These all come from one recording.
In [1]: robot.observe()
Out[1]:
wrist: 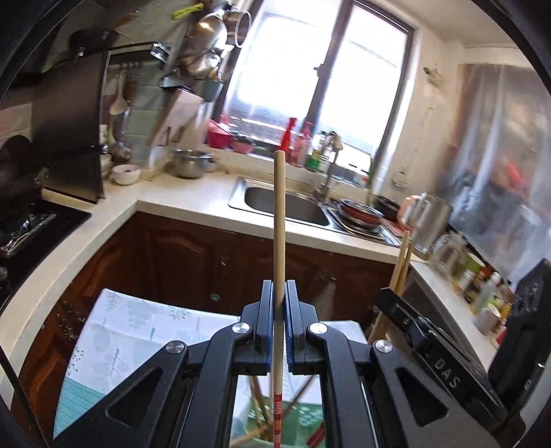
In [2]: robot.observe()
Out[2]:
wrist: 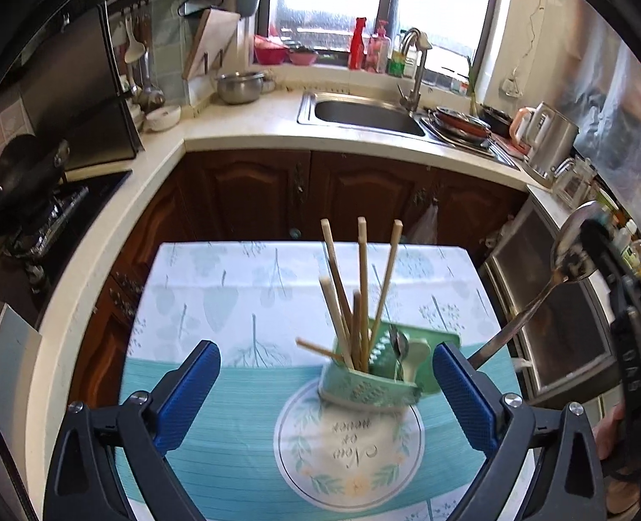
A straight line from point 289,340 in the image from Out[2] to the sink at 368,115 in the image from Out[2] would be 82.2 cm long.
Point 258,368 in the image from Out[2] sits 32.9 cm from the camera.
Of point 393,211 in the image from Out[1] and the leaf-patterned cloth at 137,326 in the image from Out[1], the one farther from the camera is point 393,211 in the image from Out[1].
